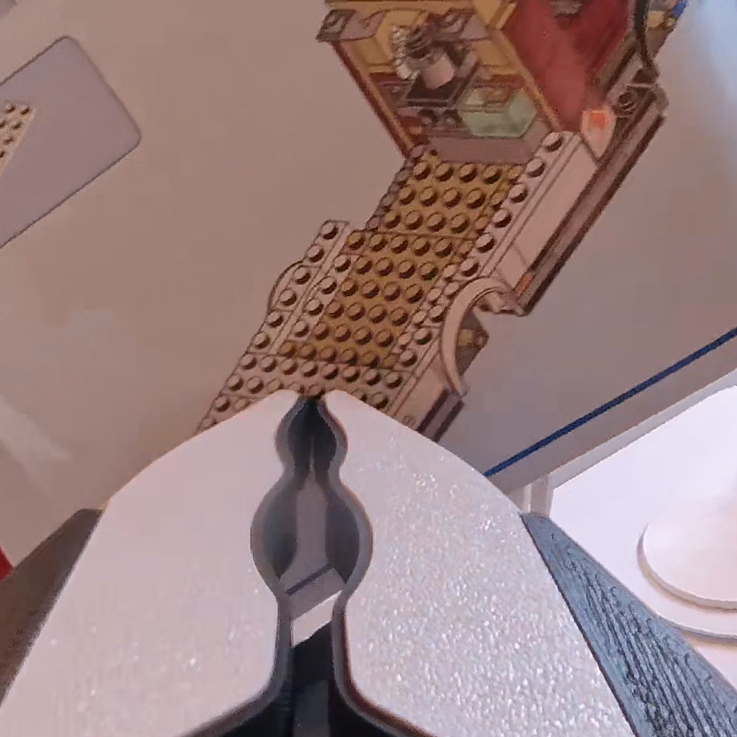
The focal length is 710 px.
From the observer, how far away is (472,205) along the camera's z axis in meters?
0.139

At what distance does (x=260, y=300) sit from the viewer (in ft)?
0.453

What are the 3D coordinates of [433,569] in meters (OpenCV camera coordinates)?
(0.008, 0.025, 0.085)

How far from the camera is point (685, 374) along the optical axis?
144 mm

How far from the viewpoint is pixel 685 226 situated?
14.3cm

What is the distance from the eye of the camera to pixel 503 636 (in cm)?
7.6

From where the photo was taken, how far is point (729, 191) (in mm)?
144

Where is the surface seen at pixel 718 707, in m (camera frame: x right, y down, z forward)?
(0.035, 0.034, 0.070)

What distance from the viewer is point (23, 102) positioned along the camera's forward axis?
13.4 cm

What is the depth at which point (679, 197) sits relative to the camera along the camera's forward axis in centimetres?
14.3

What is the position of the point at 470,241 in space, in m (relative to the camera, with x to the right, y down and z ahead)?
(0.018, -0.022, 0.139)

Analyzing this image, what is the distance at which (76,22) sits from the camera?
0.134 meters
